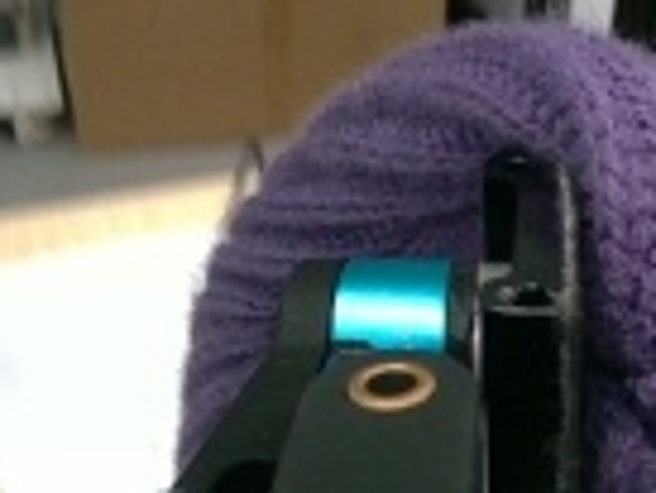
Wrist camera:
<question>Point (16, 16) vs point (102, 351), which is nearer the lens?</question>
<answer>Point (102, 351).</answer>
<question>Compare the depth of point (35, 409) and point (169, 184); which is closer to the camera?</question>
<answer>Point (35, 409).</answer>
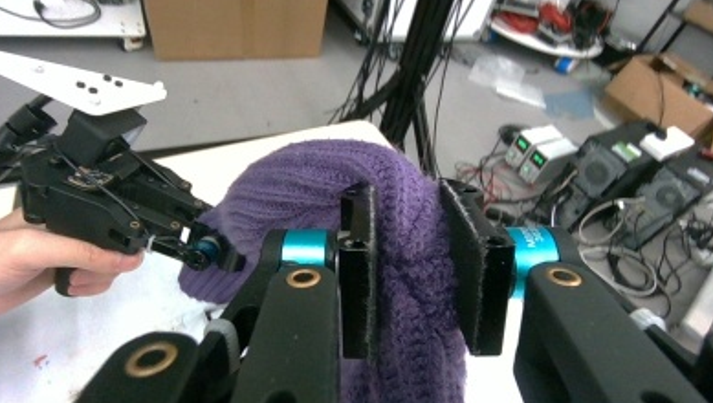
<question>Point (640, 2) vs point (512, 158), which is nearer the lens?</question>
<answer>Point (512, 158).</answer>
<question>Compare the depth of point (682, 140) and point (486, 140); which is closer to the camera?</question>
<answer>Point (682, 140).</answer>
